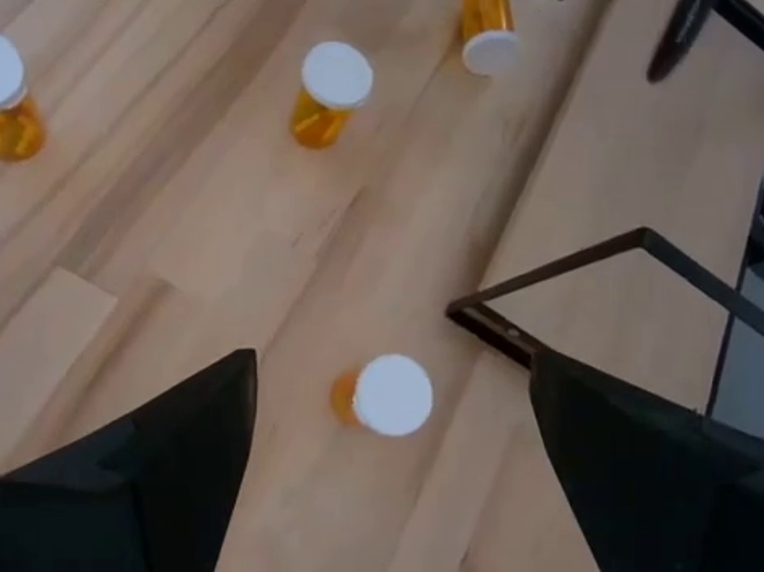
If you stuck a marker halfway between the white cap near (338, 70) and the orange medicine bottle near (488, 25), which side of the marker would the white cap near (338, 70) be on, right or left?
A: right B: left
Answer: B
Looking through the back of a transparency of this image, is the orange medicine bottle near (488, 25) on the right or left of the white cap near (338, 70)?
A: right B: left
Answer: B
